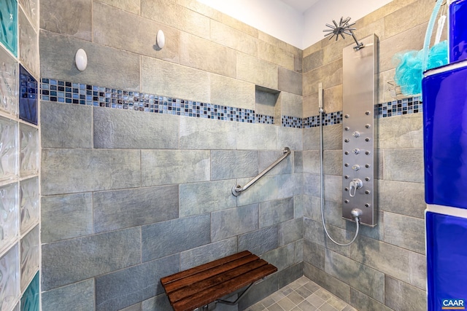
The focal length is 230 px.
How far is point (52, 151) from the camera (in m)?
0.88
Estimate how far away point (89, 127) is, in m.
0.93
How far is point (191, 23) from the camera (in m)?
1.15
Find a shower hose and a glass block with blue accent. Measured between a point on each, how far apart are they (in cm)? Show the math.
Shower hose: pixel (322, 189), depth ~ 151.1 cm
Glass block with blue accent: pixel (28, 96), depth ~ 77.2 cm
Difference across the image ~ 134.6 cm
Depth difference = 151.1 - 77.2 = 73.9 cm
Distance = sqrt(difference across the image**2 + depth difference**2) = sqrt(134.6**2 + 73.9**2) = 153.6 cm
